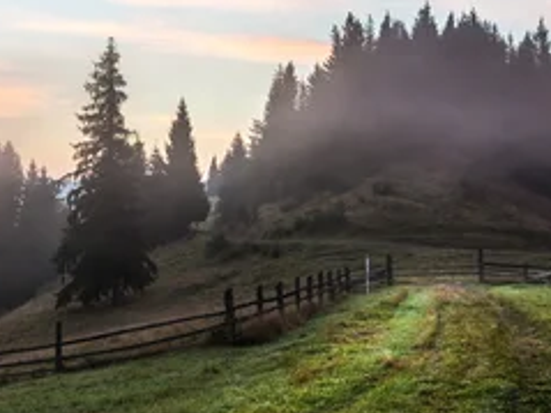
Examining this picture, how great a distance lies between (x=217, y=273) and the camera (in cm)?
6399

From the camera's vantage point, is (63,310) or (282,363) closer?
(282,363)

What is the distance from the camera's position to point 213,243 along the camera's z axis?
73282 mm

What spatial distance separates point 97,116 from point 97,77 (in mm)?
3063

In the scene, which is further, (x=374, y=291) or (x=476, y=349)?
(x=374, y=291)

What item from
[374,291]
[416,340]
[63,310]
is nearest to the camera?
[416,340]

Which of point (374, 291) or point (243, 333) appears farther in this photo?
point (374, 291)

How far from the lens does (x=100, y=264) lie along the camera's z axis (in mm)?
56213

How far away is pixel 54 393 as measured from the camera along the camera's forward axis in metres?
22.5

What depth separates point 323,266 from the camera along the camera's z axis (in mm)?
57231

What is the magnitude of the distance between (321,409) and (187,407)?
3574mm

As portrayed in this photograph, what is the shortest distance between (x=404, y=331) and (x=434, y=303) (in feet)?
25.5

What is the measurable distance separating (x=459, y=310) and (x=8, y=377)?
17552mm

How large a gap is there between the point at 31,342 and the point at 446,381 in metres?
40.7

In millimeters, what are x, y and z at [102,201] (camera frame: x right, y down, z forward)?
(-12987, -368, 56530)

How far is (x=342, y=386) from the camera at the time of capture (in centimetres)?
1655

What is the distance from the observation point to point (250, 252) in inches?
2724

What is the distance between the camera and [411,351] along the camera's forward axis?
66.8 feet

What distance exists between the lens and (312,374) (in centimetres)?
1838

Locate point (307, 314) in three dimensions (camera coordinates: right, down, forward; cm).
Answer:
(152, 475, 3136)

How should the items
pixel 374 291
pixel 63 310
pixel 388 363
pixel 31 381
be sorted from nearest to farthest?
1. pixel 388 363
2. pixel 31 381
3. pixel 374 291
4. pixel 63 310

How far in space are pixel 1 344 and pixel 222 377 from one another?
3810 centimetres

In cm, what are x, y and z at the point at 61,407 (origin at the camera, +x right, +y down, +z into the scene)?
(-549, 524, 1976)
